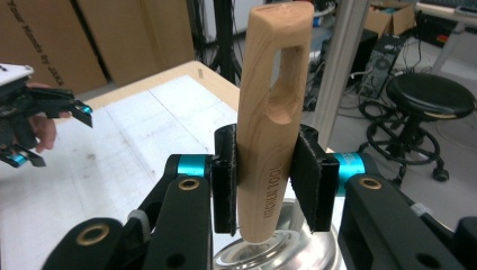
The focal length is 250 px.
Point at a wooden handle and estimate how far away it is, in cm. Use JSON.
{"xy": [280, 21], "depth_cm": 6.5}
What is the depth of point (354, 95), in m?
1.729
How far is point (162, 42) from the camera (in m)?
1.959
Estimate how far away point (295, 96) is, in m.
0.081
